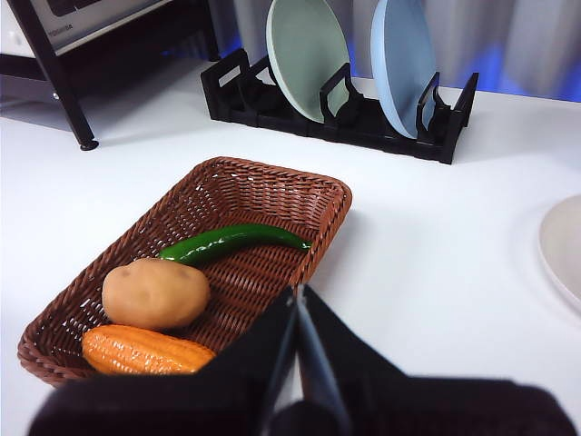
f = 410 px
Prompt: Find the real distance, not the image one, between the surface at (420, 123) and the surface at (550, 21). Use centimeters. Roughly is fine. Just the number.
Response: 28

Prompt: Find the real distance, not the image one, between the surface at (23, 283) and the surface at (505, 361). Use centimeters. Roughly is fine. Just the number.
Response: 50

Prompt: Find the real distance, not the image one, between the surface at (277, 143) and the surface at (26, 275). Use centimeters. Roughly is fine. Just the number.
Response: 37

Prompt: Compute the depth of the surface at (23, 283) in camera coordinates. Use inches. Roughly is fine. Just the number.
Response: 18

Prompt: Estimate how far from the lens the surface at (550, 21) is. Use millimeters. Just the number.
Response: 618

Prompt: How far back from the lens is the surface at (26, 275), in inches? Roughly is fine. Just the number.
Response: 18

